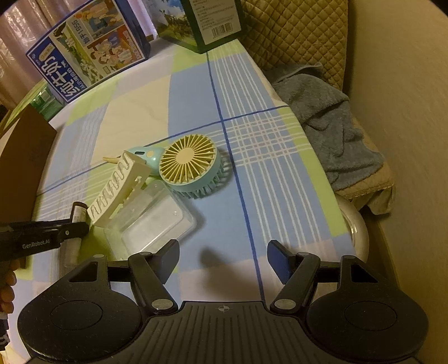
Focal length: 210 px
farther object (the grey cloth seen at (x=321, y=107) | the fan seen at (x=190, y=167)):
grey cloth
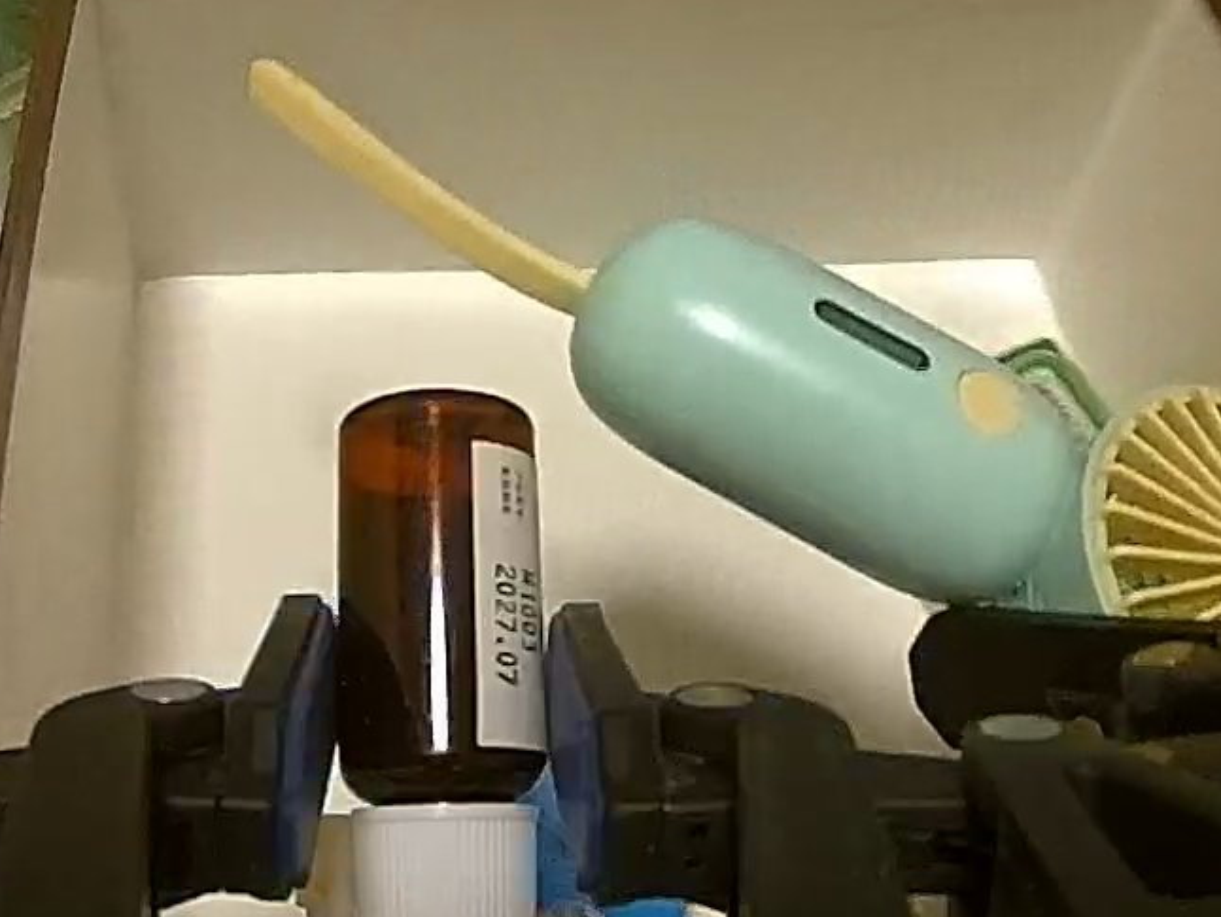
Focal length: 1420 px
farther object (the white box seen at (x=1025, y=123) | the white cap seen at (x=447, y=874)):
white box
